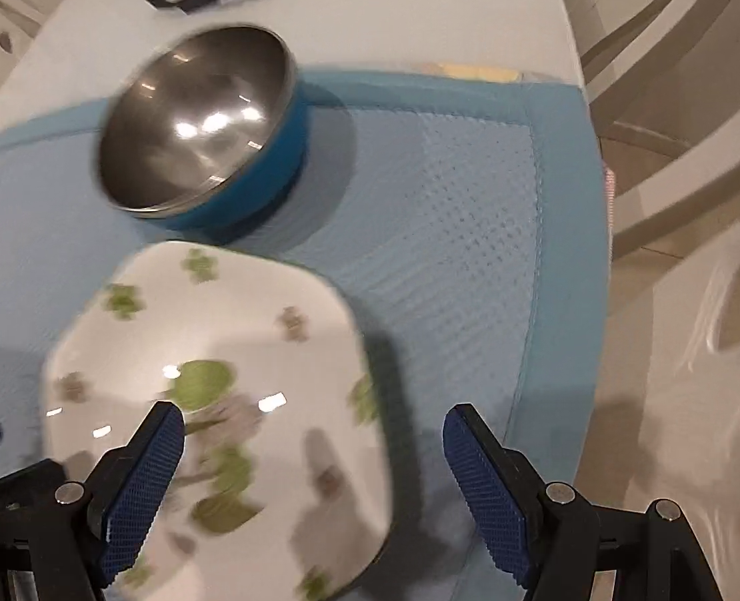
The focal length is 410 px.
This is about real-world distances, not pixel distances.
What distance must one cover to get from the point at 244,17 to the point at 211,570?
412 mm

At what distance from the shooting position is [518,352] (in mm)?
170

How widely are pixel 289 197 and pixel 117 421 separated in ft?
0.517

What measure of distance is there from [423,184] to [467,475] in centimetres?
14.4

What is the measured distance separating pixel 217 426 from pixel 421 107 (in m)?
0.200

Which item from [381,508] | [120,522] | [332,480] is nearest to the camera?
[120,522]

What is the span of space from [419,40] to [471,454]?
0.268 m

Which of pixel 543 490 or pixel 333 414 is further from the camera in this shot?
pixel 333 414

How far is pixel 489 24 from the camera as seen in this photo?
245 millimetres

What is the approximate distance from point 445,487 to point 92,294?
0.237 metres

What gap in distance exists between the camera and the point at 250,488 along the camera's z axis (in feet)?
0.565

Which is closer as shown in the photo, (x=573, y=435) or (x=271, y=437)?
(x=573, y=435)

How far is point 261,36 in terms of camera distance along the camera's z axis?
17.3 centimetres

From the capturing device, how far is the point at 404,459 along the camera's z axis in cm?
16.7

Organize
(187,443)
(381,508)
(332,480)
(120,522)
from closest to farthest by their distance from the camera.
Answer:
(120,522) < (381,508) < (332,480) < (187,443)

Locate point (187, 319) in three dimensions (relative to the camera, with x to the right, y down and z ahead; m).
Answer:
(-0.092, 0.010, 0.193)

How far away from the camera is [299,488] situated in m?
0.168

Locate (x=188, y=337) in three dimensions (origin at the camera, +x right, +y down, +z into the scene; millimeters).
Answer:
(-92, 19, 195)

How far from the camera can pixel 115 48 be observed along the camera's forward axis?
12.79 inches

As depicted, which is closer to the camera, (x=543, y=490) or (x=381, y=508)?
(x=543, y=490)

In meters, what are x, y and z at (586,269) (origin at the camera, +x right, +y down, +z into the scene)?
(0.100, -0.014, 0.170)

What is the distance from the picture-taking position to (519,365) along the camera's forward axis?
0.169 metres

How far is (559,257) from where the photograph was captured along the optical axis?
17.5 centimetres
